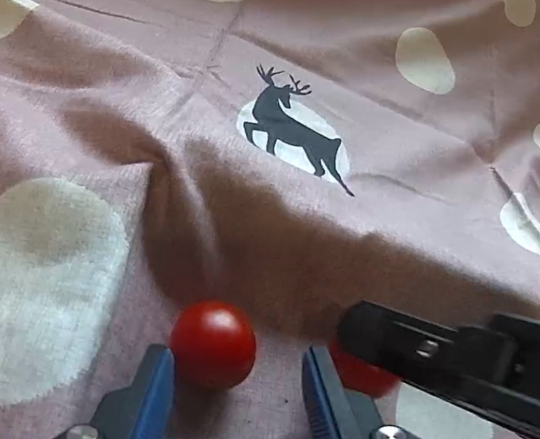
(1) Nearer to camera: the surface at 108,415, or the surface at 357,356?
1) the surface at 357,356 2) the surface at 108,415
Solution: 2
(2) i need the depth for the surface at 80,310
1) 15.3 cm 2) 10.0 cm 3) 23.3 cm
Solution: 2
(3) What is the distance between the surface at 20,71 and the surface at 213,274, measured point to point?
1) 6.3 cm 2) 9.4 cm 3) 21.0 cm 4) 14.1 cm
Solution: 4
(4) Distance from camera: which is greater, the surface at 465,271 or the surface at 213,274?
1) the surface at 213,274 2) the surface at 465,271
Solution: 2
(5) Checking: how far is the surface at 53,241 from my camera right now?
1) 16.2 cm 2) 11.1 cm 3) 23.4 cm
Solution: 2
(6) I'd like the distance from the camera to the surface at 20,71.
1) 10.3 cm 2) 17.0 cm
Solution: 2
